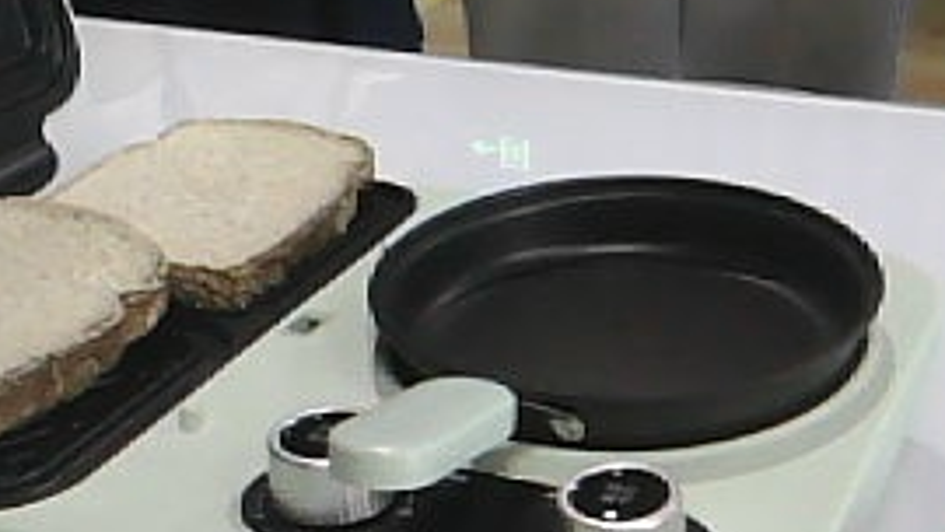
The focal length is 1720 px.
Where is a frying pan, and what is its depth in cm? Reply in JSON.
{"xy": [656, 309], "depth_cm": 58.2}
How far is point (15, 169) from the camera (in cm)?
66.6
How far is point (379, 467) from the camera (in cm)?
41.2
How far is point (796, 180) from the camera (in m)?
0.825
